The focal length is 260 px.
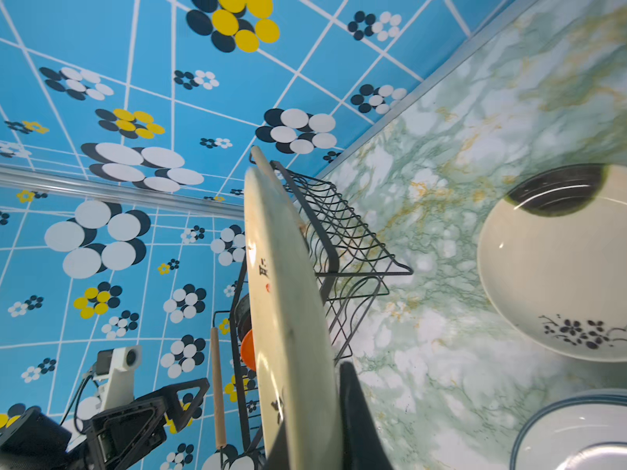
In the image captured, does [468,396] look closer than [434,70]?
Yes

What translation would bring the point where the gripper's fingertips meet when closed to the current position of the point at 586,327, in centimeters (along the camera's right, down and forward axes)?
(22.4, 2.4, 11.6)

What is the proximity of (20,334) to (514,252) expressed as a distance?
1.00 metres

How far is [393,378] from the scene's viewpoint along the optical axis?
0.40 meters

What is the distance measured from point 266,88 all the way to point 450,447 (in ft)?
1.81

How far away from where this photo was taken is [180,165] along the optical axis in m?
0.68

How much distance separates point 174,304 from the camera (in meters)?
0.81

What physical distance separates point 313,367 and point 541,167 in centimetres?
30.7

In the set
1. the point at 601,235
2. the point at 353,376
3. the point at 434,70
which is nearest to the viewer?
the point at 353,376

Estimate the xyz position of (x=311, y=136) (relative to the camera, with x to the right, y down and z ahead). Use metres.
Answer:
(-0.002, -0.204, 0.577)

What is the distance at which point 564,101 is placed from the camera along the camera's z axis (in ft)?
0.79

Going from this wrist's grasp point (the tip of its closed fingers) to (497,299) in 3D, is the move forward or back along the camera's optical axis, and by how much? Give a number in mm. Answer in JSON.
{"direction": "forward", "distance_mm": 168}

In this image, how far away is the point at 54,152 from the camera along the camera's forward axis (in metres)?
0.62

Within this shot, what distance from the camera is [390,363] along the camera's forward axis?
403mm

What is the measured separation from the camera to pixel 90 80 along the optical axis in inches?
17.17

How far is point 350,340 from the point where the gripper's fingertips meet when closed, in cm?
42.5

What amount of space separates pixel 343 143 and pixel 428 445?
1.723 feet

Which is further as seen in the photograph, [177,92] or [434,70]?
[177,92]

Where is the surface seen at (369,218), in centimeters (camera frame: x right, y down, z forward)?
(10.5, -2.8, 47.9)

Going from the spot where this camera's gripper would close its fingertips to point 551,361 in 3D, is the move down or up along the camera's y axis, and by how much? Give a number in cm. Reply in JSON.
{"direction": "down", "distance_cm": 6.0}

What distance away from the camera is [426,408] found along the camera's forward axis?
0.34 meters

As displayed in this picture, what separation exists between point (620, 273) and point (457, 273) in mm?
139

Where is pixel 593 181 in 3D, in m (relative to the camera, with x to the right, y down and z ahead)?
(0.232, -0.042, 0.208)

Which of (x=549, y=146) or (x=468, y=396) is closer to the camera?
(x=549, y=146)

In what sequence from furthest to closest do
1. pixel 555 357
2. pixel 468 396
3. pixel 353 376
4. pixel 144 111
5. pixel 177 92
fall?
pixel 144 111, pixel 177 92, pixel 468 396, pixel 555 357, pixel 353 376

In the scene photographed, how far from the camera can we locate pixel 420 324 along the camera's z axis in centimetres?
36.2

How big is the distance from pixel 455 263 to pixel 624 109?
0.19 meters
